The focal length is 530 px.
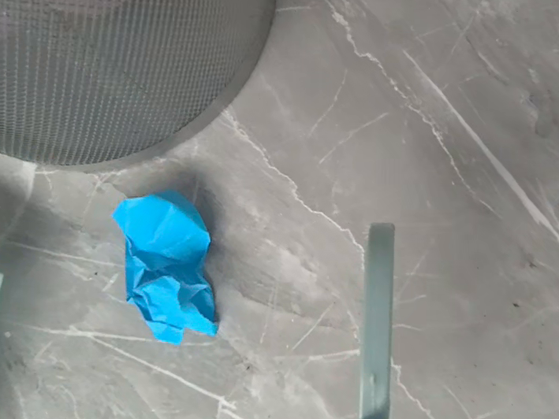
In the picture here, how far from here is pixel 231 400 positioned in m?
0.289

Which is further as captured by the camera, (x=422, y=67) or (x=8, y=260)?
(x=8, y=260)

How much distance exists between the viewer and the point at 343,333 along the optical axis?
0.931 ft

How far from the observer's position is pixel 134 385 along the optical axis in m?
0.299

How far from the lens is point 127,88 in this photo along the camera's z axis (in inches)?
10.03

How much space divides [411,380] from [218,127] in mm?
171

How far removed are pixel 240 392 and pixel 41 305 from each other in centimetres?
12.0

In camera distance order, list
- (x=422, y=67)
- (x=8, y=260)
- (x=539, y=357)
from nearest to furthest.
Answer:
(x=539, y=357)
(x=422, y=67)
(x=8, y=260)

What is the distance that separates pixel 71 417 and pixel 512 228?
253 mm

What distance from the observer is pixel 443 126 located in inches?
11.51

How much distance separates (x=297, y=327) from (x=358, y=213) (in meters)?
0.066

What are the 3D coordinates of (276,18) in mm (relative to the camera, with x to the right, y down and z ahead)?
(1, -109, 322)

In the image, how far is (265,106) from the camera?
12.33 inches

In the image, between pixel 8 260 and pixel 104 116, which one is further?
pixel 8 260

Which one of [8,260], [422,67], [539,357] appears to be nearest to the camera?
[539,357]

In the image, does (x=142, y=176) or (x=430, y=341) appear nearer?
(x=430, y=341)

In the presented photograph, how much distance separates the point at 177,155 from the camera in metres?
0.318

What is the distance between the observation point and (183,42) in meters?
0.254

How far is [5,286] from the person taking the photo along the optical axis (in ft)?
1.055

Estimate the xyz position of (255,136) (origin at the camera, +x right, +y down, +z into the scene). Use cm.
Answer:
(-1.1, -4.0, 31.1)

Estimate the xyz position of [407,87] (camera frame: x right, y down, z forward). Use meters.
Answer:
(0.077, -0.068, 0.300)

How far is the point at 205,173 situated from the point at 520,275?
0.601ft

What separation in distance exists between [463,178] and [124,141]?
0.597 feet
